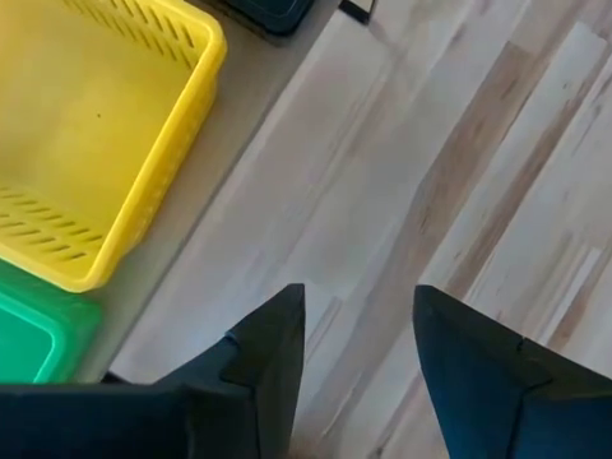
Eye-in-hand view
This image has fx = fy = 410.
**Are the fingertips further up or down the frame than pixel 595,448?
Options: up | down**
up

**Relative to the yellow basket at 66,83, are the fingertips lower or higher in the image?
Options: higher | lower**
lower

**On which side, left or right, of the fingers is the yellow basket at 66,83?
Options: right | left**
left

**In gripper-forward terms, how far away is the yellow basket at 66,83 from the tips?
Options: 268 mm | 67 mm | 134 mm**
134 mm

